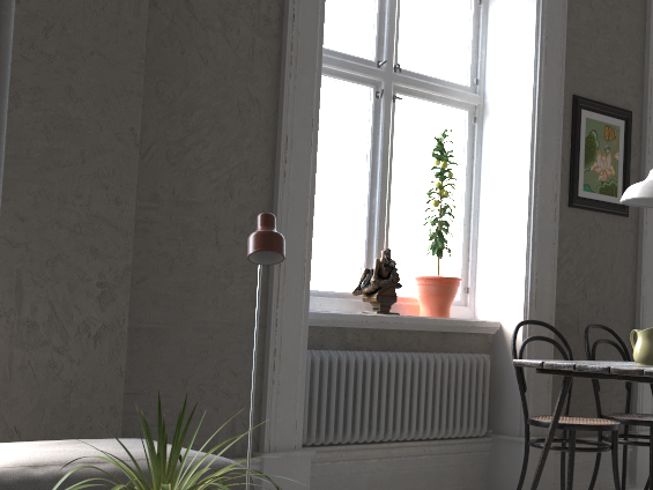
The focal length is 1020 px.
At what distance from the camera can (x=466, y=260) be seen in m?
5.53

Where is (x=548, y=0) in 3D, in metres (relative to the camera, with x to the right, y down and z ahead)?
(1.17, -1.29, 5.35)

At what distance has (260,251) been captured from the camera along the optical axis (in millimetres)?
2604

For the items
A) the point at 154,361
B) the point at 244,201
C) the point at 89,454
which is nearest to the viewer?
the point at 89,454

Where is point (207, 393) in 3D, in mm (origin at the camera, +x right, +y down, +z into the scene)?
(-468, 590, 4131)

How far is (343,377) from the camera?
466 cm

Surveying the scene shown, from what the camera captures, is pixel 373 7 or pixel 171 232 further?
pixel 373 7

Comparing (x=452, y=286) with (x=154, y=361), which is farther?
(x=452, y=286)

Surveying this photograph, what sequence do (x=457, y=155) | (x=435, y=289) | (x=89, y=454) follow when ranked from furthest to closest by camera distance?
(x=457, y=155) → (x=435, y=289) → (x=89, y=454)

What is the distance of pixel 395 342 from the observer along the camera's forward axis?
4.99 metres

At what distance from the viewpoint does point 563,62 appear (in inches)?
213

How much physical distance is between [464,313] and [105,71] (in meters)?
2.51

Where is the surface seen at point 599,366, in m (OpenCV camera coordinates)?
(1.13, 0.51, 4.14)

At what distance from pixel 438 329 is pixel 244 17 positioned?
1.83 metres

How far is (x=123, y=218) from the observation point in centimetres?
373

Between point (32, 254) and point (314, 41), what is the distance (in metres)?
1.58

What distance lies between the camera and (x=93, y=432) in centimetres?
364

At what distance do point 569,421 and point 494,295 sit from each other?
0.89m

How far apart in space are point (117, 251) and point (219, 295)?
1.90 ft

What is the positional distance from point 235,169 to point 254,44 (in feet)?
1.74

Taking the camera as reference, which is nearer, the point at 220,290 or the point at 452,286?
the point at 220,290

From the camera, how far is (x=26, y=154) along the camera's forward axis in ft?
11.6

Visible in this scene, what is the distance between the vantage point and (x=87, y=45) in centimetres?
367
